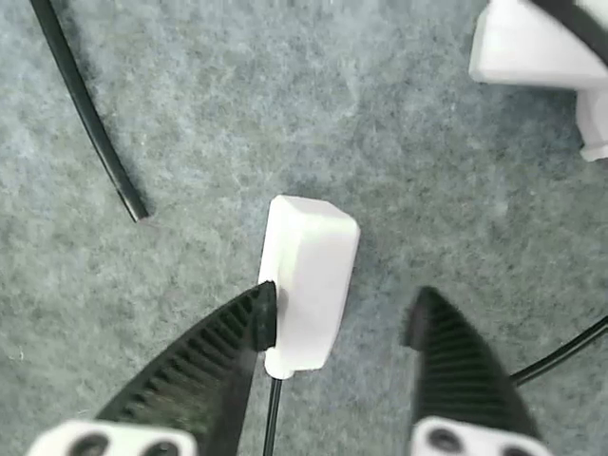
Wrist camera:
Relative to the camera, the point at 176,188 sits at a depth of 14.4 centimetres.
As for the point at 249,45 and the point at 327,376, the farther away is the point at 327,376.
The white block at 308,257 appears at a camera distance of 11.8 centimetres.
The point at 377,388 appears at a camera distance of 16.1 centimetres.
In the real scene, the white block at 308,257 and the point at 176,188 are separated by 5.6 centimetres, point to point.
